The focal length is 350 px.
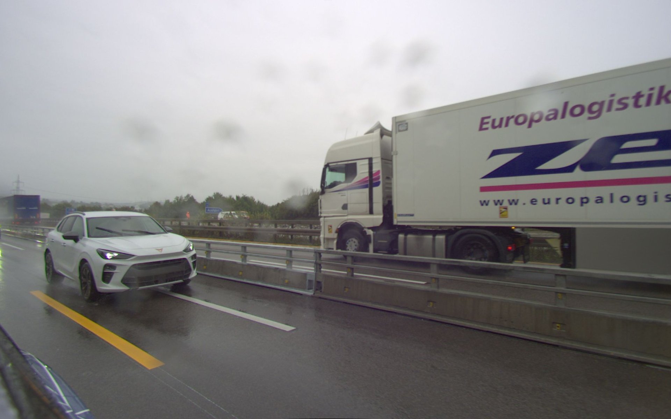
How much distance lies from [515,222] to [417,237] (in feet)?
7.69

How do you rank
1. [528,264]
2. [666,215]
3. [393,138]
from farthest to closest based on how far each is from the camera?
[393,138], [666,215], [528,264]

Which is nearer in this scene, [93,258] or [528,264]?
[528,264]

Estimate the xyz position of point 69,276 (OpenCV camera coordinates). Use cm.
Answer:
(-508, 128, 680)

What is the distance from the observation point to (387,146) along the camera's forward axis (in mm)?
9671

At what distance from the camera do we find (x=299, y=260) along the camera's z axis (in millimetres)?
11155

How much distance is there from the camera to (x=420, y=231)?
9.05 metres

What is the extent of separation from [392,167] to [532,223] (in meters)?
3.58

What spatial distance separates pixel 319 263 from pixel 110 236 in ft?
17.5

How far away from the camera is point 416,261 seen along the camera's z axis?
9.02 m

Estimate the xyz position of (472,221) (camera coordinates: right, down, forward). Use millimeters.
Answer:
(3273, 285, 8041)

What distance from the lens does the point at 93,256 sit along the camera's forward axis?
21.3 ft

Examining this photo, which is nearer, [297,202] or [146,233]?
[146,233]

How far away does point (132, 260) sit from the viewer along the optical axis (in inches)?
268

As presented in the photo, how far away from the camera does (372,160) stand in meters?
9.95

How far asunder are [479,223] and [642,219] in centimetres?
277

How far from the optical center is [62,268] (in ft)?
23.2

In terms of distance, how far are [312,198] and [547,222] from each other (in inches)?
2093

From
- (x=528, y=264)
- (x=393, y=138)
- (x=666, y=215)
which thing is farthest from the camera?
(x=393, y=138)

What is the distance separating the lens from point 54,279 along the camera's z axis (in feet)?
25.2

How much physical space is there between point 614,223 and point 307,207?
5197cm

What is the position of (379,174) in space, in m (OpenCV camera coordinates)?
(1.37, -0.91, 9.68)

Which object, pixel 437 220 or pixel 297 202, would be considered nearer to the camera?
pixel 437 220
